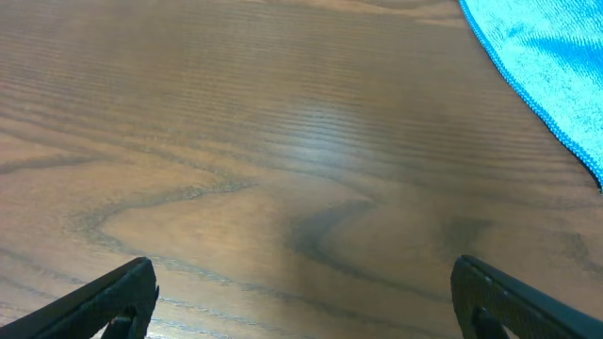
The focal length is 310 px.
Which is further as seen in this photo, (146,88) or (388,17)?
(388,17)

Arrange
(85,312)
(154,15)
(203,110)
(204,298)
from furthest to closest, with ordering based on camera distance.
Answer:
1. (154,15)
2. (203,110)
3. (204,298)
4. (85,312)

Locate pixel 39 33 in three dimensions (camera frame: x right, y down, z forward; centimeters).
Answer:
(-22.3, -11.6, 26.1)

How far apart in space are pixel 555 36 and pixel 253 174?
0.277 m

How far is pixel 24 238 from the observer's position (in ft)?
0.619

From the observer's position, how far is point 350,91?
24.0 cm

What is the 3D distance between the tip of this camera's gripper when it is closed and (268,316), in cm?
9.4

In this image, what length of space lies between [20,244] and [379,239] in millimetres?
223

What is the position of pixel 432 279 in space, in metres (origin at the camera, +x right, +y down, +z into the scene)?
(0.081, 0.067, 0.182)

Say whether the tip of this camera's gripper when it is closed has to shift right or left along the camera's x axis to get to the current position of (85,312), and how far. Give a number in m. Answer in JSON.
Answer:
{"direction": "left", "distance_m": 0.046}

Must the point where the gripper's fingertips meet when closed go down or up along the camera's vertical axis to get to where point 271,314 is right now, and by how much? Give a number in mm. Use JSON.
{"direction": "down", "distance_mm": 48}

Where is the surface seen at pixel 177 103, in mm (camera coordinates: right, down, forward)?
(-92, -50, 233)

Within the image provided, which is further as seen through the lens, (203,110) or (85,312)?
(203,110)

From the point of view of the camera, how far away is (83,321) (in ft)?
0.215

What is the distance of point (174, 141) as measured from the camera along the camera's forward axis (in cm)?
21.9

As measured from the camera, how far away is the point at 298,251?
0.188m

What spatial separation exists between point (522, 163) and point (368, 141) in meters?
0.110

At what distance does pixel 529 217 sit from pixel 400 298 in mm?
104

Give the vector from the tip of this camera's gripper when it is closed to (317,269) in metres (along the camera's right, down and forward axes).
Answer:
(0.012, 0.026, 0.089)

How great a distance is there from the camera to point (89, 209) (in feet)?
0.646

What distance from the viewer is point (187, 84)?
240 mm

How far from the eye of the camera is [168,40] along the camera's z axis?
0.260m

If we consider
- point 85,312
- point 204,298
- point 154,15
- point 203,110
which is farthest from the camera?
point 154,15

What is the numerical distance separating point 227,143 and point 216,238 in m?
0.068

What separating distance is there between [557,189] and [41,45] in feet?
1.357

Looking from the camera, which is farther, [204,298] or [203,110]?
[203,110]

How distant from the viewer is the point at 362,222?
0.196 m
